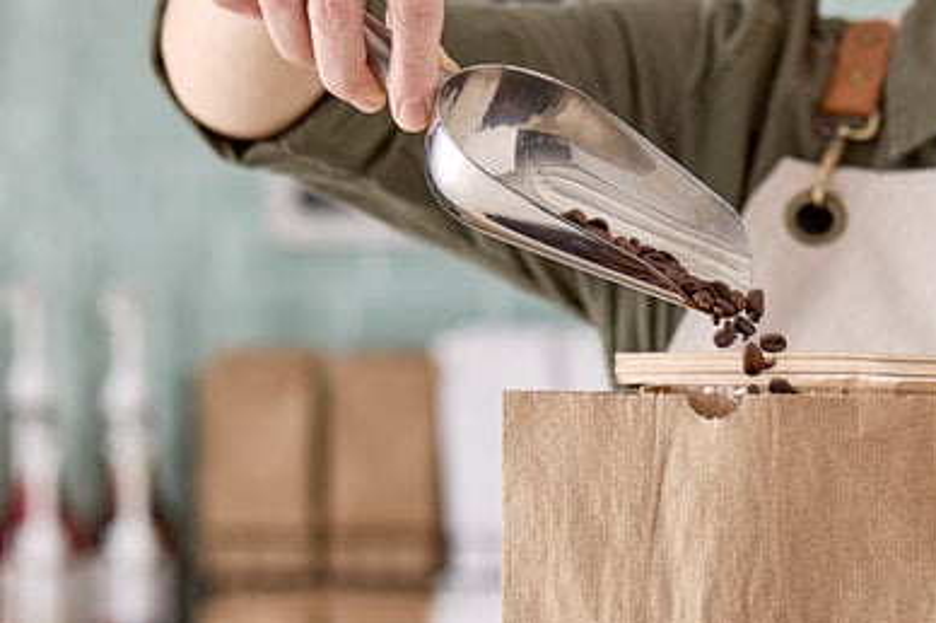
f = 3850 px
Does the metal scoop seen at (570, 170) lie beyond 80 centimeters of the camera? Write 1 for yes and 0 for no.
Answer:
1
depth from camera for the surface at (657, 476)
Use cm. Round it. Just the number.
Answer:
117
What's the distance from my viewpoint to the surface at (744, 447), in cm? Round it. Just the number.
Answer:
116
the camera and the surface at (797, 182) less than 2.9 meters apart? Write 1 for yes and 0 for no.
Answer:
1
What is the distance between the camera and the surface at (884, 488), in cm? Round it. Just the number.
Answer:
115
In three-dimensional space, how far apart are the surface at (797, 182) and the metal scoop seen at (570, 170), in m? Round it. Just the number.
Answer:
0.44
